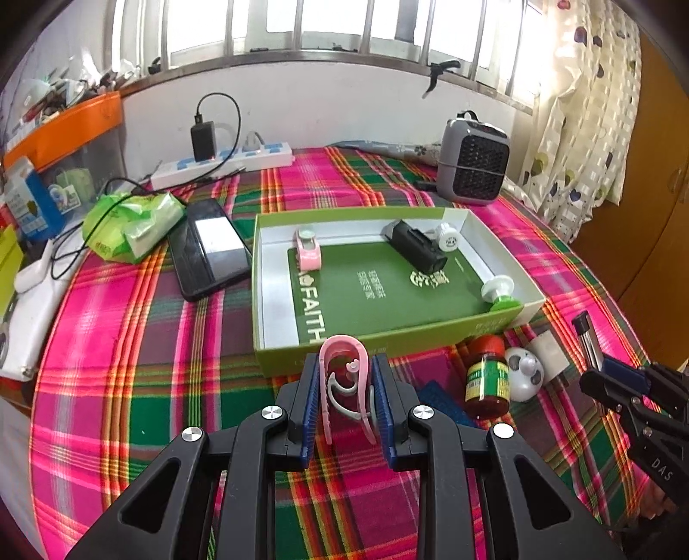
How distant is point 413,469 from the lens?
6.6 centimetres

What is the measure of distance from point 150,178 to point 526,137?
0.935m

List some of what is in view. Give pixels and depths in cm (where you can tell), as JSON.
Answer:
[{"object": "plaid cloth", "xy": [142, 345], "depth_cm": 16.5}, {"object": "box", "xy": [388, 340], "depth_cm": 15.8}, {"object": "pink roll", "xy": [308, 252], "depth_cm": 21.8}, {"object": "white-green knob", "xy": [500, 293], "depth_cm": 20.2}, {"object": "pink clip", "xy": [343, 371]}, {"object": "white cap", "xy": [448, 237], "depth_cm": 25.7}]

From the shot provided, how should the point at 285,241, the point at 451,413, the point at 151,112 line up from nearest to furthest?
the point at 451,413 < the point at 285,241 < the point at 151,112

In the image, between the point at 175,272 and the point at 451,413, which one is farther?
the point at 175,272

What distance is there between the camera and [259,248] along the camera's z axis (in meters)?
0.219

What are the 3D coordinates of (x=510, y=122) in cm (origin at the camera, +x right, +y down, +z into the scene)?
(46.0, -46.9, 51.0)

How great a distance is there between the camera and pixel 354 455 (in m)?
0.135

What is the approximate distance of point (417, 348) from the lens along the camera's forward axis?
178 mm

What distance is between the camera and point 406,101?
1.508ft

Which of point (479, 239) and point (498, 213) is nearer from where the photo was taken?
point (479, 239)

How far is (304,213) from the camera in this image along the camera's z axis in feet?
0.789

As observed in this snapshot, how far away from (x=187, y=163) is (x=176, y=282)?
0.949 feet

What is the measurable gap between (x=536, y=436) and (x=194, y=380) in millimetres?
253

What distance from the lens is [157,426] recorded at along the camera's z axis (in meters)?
0.127

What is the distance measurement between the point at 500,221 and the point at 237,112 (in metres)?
0.523

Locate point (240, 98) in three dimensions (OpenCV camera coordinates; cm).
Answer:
(-20.5, -38.5, 39.2)

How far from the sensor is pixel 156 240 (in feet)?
0.750
